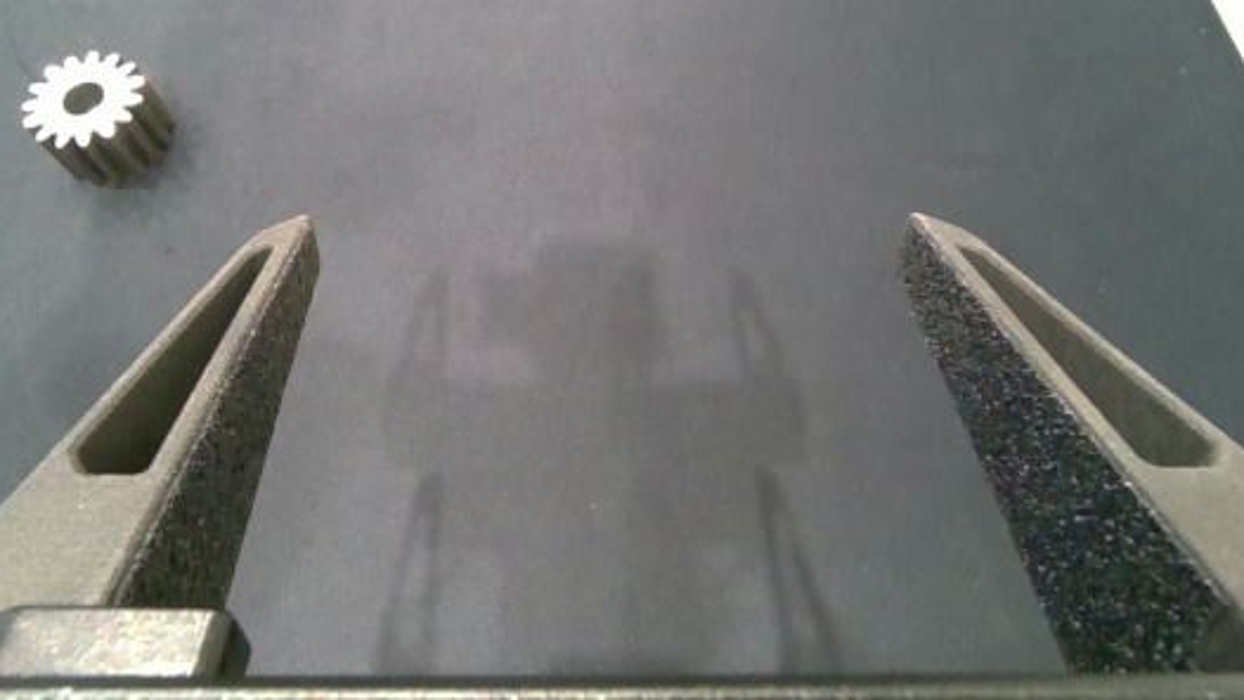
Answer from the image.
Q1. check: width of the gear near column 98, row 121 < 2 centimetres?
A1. nope

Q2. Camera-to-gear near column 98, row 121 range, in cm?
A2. 26.3

